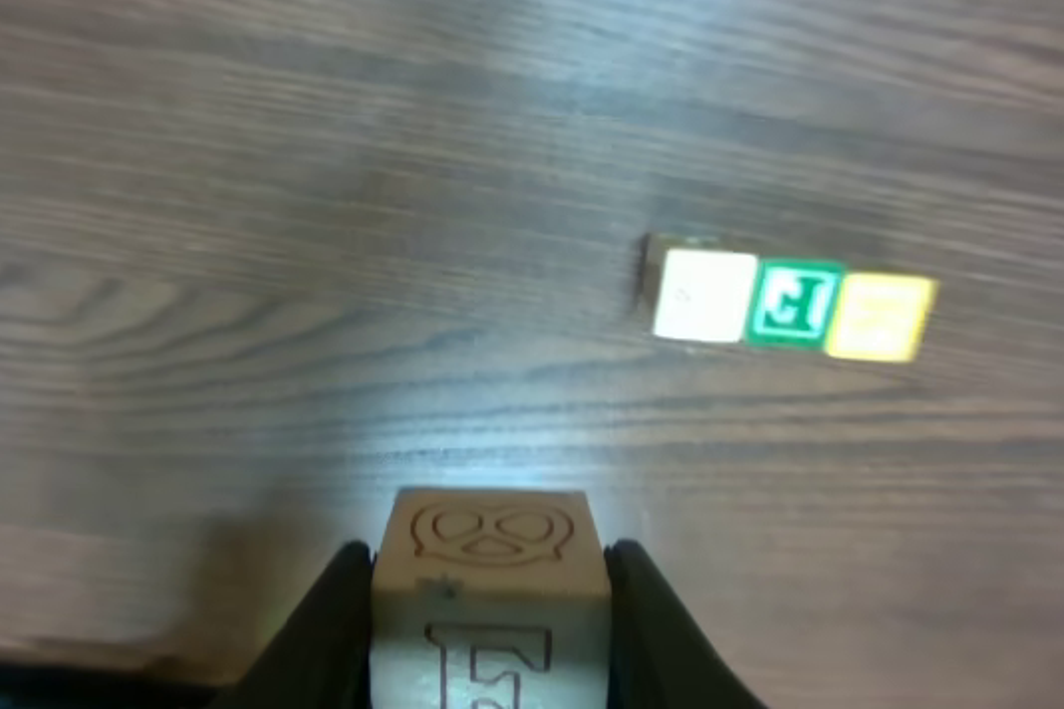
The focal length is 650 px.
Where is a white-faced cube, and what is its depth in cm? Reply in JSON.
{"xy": [706, 297], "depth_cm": 21.5}
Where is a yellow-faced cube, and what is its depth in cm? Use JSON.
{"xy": [879, 317], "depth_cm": 21.8}
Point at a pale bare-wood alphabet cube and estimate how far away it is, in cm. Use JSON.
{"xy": [489, 588], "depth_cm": 8.0}
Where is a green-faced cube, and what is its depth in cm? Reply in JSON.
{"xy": [794, 307], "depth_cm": 21.6}
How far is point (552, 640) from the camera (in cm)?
8.0
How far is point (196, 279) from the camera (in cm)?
24.4
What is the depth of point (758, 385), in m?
0.259
